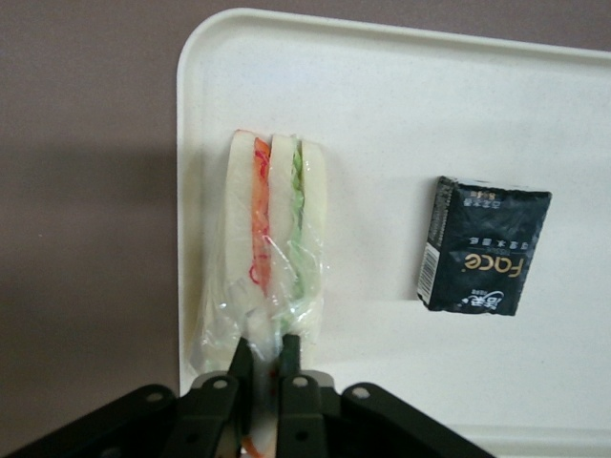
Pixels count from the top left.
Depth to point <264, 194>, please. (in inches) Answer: 6.9 inches
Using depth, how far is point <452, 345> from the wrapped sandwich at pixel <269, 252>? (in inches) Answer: 6.5 inches
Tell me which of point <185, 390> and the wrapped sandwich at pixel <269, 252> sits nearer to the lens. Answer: the wrapped sandwich at pixel <269, 252>
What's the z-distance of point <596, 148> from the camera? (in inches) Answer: 8.7 inches
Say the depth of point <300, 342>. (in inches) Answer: 5.9 inches
